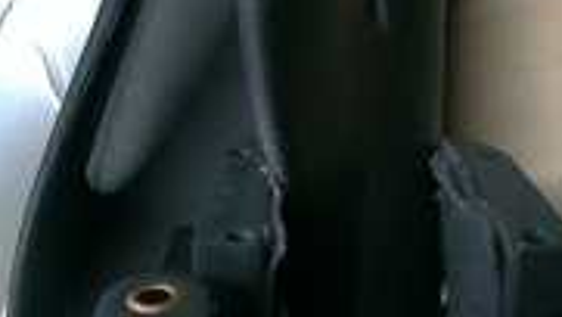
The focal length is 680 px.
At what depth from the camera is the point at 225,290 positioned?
7.4 cm

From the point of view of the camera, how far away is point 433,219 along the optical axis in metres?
0.095

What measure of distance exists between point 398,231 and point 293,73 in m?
0.026

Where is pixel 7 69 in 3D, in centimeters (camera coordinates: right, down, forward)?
(-8.9, -2.9, 22.1)

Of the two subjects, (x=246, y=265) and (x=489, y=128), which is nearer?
(x=246, y=265)

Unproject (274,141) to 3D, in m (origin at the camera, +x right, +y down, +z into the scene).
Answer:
(-0.001, -0.002, 0.089)

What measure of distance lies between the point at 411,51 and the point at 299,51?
0.024m

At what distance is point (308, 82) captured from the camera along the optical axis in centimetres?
9.0

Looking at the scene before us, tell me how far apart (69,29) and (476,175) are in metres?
0.181

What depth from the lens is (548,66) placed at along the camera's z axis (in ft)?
0.477

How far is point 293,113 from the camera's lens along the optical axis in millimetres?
89

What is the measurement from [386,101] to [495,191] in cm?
2.3

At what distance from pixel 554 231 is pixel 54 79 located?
187mm

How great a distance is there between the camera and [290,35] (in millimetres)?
89

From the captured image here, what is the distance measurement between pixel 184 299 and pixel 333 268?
2.5 centimetres

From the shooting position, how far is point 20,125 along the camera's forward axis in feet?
0.705

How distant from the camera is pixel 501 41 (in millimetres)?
157

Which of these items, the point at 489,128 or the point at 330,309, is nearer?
the point at 330,309

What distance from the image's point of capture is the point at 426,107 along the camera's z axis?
0.338 feet

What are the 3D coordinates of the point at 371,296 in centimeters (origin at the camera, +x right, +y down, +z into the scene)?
(1.2, 1.8, 8.9)
